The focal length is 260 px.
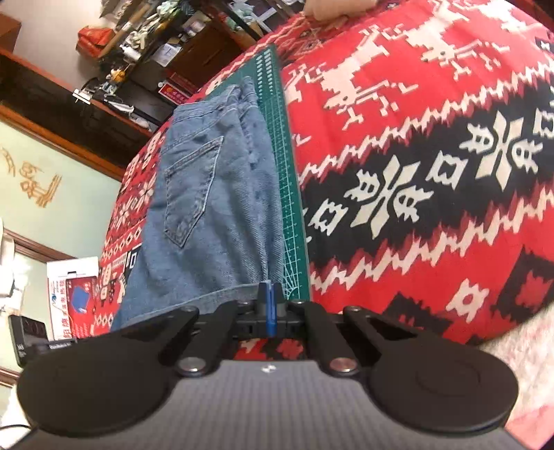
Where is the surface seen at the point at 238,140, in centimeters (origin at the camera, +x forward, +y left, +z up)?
(27.3, 3.3, 9.8)

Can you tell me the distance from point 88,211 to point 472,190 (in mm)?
1747

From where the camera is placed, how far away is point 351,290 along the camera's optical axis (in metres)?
0.16

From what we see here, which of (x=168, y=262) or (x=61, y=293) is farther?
(x=61, y=293)

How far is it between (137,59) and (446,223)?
209.4 centimetres

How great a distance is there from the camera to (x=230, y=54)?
151.3cm

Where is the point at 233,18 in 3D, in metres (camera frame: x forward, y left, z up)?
(1.164, 0.211, 1.271)

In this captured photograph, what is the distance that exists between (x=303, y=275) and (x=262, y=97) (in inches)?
10.05

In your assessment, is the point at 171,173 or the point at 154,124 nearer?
the point at 171,173

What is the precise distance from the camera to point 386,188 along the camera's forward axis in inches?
6.43

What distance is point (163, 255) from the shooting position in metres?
0.30

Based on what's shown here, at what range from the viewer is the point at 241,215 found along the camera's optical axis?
0.23 m

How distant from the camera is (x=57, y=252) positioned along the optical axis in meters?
1.07

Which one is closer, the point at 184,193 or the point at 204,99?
the point at 184,193

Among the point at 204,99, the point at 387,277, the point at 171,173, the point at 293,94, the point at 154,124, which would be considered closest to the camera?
the point at 387,277

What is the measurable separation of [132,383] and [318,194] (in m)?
0.18

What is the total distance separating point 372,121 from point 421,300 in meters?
0.15

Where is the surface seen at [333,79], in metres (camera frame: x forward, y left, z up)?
(0.241, -0.071, 0.162)

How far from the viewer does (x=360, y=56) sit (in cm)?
22.5

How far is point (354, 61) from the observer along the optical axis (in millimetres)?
228

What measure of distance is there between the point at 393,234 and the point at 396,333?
0.09 metres

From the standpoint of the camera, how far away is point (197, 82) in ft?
5.64

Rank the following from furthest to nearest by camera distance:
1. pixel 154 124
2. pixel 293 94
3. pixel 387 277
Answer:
pixel 154 124
pixel 293 94
pixel 387 277
